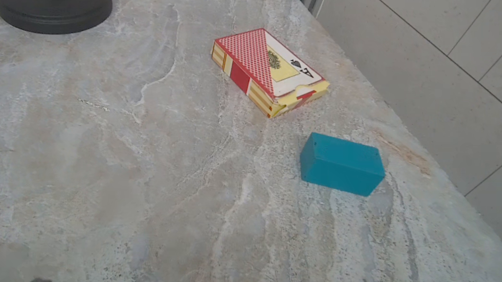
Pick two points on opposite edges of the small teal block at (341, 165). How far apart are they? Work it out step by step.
Physical size: about 3.6 cm
Opposite edges: (336, 189), (348, 141)
Size in the image = sqrt((348 - 336)^2 + (189 - 141)^2) = 49 px
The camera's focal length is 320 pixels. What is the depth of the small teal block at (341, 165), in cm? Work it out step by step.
Distance from the camera = focal length * physical size / size in the image = 320 * 3.6 / 49 = 23.5 cm
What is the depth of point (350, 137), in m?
0.293
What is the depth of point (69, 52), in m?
0.310
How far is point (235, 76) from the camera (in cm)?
31.4
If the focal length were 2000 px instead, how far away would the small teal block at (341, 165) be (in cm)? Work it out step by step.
Distance from the camera = focal length * physical size / size in the image = 2000 * 3.6 / 49 = 146.9 cm
